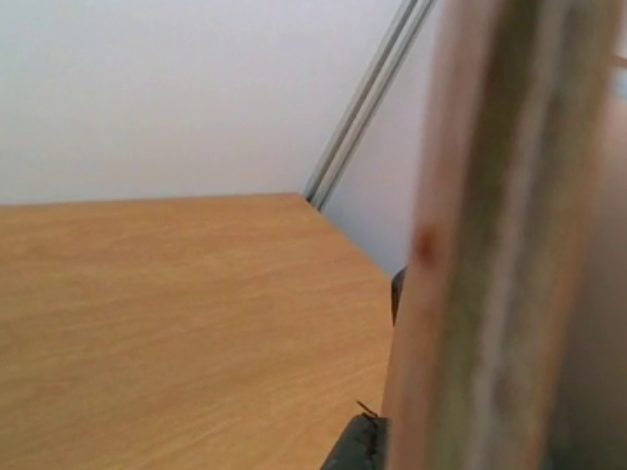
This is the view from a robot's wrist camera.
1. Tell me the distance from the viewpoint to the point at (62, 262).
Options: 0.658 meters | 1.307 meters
0.658 meters
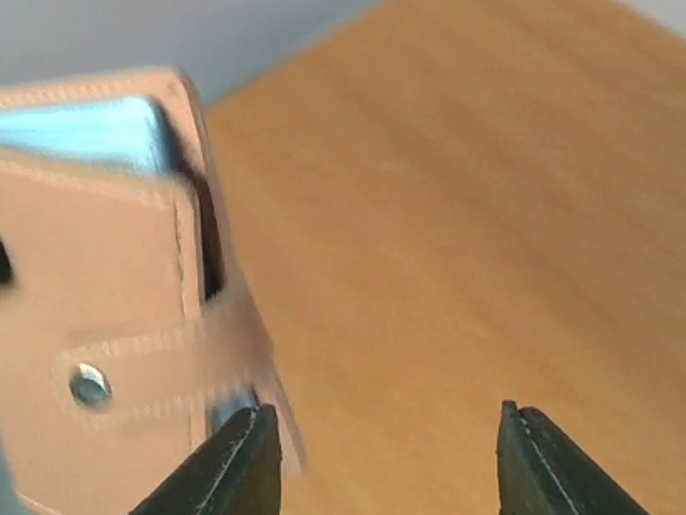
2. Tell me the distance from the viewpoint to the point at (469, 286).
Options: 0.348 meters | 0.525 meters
0.525 meters
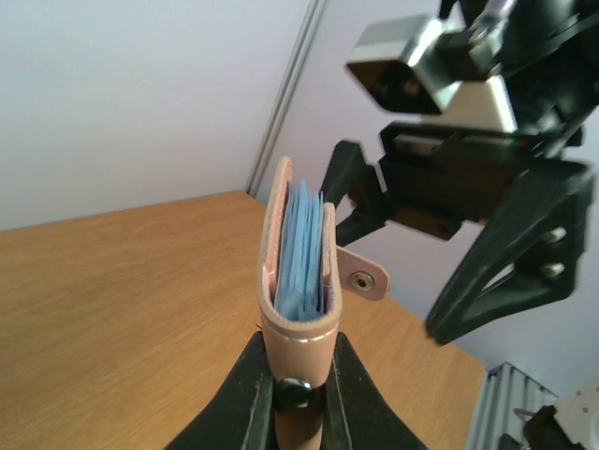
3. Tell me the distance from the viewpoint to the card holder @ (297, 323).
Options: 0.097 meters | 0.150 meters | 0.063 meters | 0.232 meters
0.063 meters
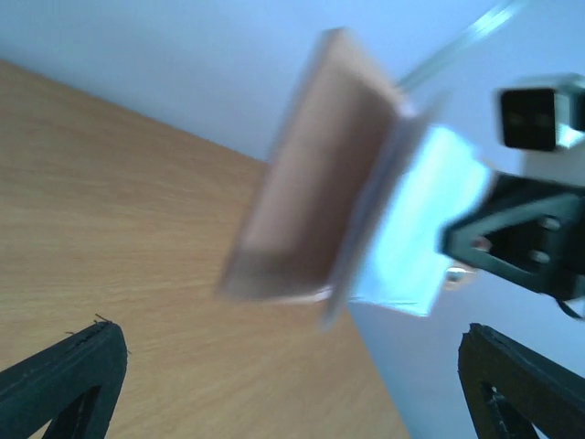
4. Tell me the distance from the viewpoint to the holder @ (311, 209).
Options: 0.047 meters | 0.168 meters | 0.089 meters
0.168 meters
